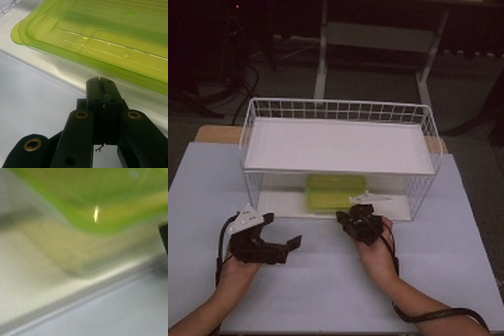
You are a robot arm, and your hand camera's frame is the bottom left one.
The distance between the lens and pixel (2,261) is 205 mm.
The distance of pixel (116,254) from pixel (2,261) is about 80 mm.
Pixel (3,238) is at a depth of 224 mm.
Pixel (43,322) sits 190 mm from the camera.
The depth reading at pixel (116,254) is 228 mm.
